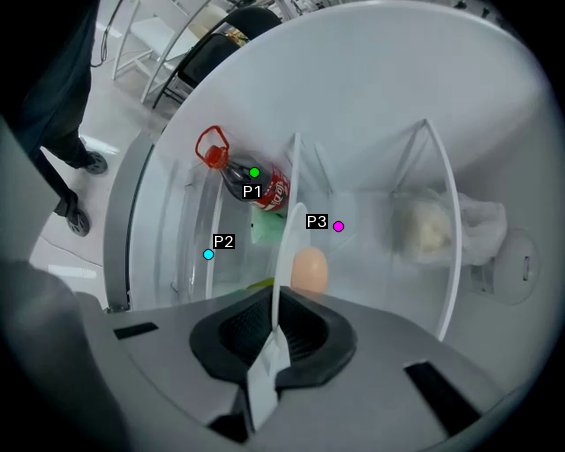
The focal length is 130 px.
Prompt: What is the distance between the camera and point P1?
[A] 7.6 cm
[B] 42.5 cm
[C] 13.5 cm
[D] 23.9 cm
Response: [D] 23.9 cm

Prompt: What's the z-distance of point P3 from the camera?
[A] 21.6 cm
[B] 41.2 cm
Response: [B] 41.2 cm

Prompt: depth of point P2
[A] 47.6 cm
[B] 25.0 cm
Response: [B] 25.0 cm

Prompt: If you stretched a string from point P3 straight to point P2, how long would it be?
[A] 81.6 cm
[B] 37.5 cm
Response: [B] 37.5 cm

